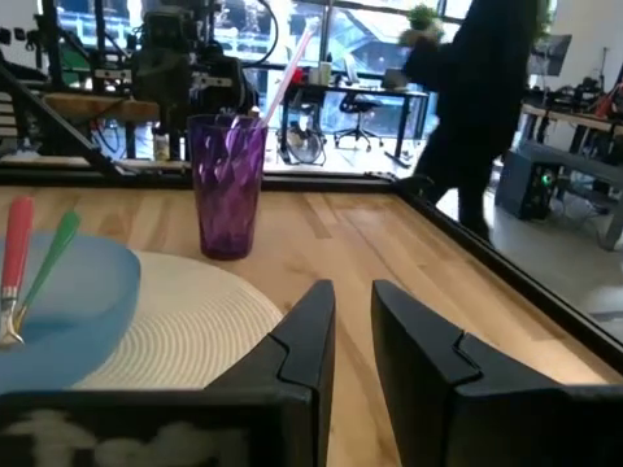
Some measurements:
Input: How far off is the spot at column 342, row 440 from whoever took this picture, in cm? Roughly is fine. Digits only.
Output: 28
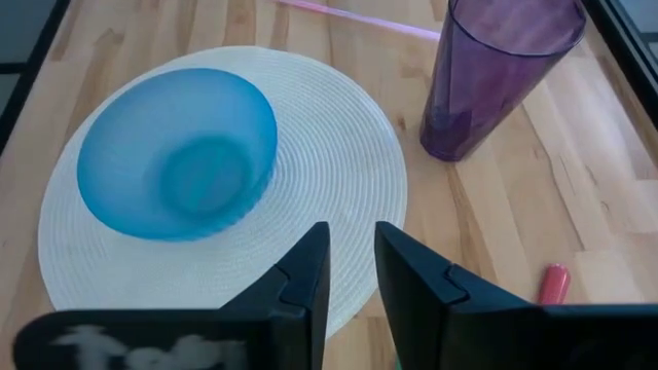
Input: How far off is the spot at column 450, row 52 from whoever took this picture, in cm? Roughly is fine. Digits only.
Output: 24
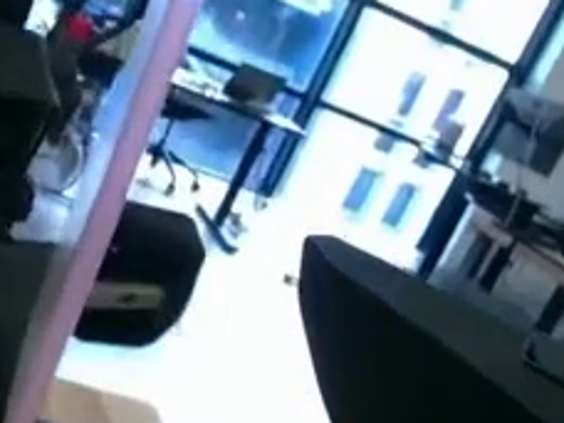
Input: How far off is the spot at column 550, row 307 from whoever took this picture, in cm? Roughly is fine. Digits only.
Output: 411
